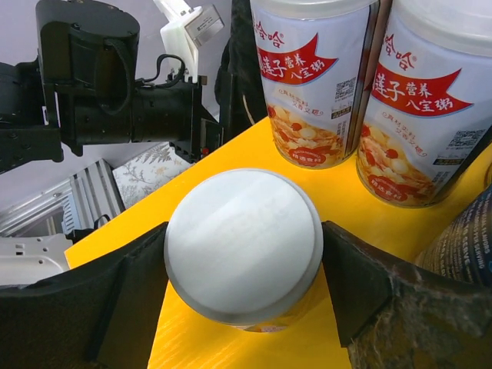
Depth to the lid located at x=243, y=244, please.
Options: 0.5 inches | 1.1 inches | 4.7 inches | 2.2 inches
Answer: 4.7 inches
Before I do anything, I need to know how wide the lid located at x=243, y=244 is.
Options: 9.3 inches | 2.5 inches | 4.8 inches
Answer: 2.5 inches
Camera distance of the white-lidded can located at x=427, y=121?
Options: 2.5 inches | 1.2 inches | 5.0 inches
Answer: 5.0 inches
